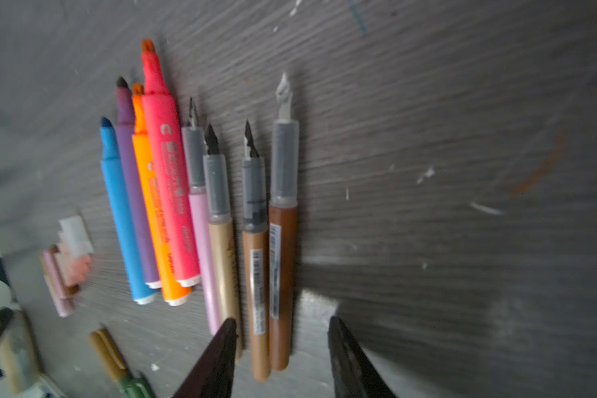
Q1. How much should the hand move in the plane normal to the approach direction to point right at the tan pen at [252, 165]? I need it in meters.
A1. left by 0.012 meters, up by 0.058 meters

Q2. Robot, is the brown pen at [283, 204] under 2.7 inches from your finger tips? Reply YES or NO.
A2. YES

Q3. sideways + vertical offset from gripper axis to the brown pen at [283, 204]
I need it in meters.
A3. right by 0.001 meters, up by 0.046 meters

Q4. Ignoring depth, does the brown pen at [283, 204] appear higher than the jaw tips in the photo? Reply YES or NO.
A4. YES

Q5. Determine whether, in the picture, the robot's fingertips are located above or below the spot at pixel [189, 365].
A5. above

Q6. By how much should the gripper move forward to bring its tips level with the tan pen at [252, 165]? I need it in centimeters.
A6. 2.7 centimeters

